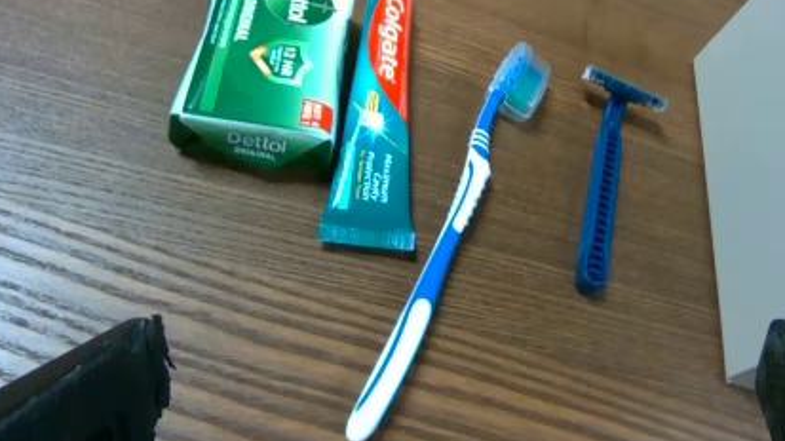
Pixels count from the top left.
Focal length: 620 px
Would the gripper still be short of the green box seen at (x=257, y=99) after advancing 7 inches in the direction it points?
No.
Before grasping the green box seen at (x=257, y=99), does the gripper need to go left?
Yes.
